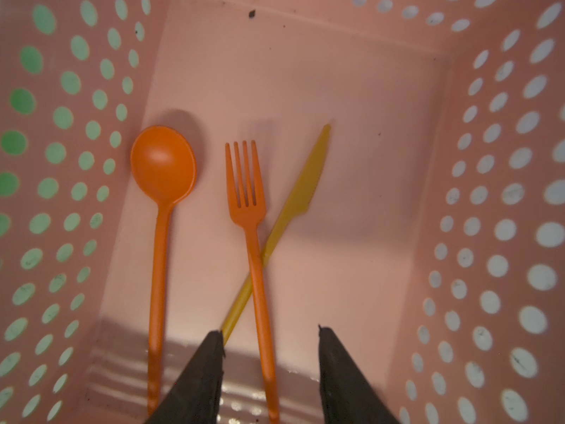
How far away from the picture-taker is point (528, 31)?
118 mm

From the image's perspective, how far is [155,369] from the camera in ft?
0.479

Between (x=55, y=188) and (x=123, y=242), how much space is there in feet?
0.184

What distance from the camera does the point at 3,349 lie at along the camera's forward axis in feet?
0.300

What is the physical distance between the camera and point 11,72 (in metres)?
0.074

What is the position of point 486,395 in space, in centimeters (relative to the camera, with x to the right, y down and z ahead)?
(8.3, 7.0, 10.5)

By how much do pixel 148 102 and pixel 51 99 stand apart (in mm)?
63

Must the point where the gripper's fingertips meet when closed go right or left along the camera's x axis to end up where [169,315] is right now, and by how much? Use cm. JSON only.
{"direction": "left", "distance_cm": 6.6}

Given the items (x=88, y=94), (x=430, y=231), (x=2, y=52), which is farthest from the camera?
(x=430, y=231)

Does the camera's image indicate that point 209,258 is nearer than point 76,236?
No

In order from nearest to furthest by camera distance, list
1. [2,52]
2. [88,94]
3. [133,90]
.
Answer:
[2,52]
[88,94]
[133,90]

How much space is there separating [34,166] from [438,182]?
206 mm

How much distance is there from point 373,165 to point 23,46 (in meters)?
0.171

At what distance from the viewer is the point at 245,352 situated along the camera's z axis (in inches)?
6.05

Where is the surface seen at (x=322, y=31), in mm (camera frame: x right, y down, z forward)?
(25, -109, 152)

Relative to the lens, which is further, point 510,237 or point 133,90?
point 133,90

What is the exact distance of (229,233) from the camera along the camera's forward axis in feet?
0.498

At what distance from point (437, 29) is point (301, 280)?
16.1 centimetres

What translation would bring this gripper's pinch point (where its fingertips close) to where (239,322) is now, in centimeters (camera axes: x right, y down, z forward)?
(-2.1, 1.8, 5.8)

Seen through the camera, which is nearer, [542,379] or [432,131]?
[542,379]

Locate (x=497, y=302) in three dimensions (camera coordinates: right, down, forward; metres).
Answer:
(0.091, 0.036, 0.109)

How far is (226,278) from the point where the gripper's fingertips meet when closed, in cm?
6.4

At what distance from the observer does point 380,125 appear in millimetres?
156

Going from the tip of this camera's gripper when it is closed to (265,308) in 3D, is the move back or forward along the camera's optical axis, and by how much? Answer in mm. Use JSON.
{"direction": "forward", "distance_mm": 53}

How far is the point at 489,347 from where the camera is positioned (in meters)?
0.108

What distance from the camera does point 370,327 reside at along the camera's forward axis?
15.8 centimetres
